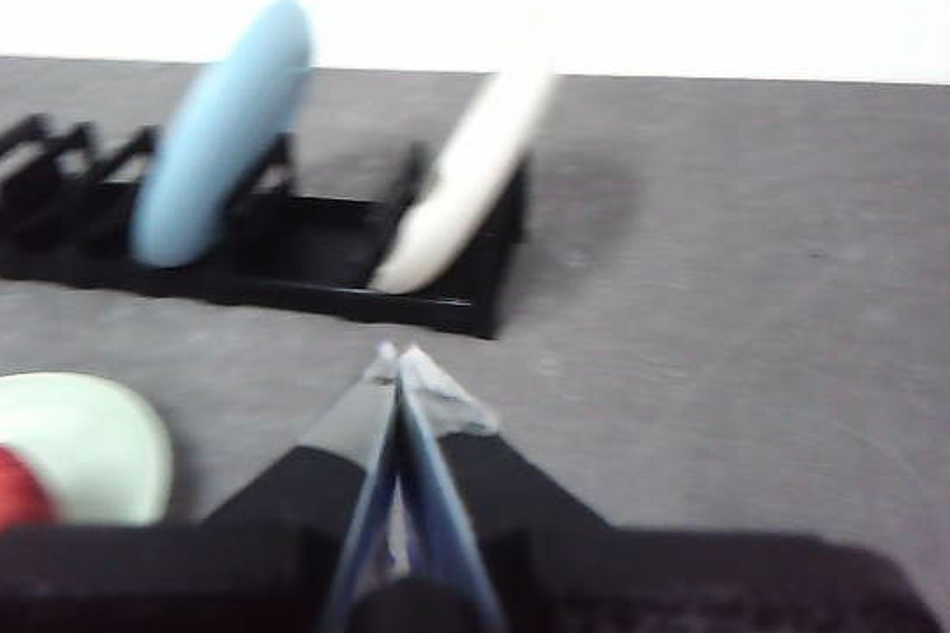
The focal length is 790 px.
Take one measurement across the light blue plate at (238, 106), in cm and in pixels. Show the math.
Real size ≈ 18.4 cm
Edges: (141, 262), (300, 8)
Size in pixels = √((300 - 141)² + (262 - 8)²) = 300 px
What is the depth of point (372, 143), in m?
0.709
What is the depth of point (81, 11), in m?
0.927
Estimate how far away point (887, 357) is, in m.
0.436
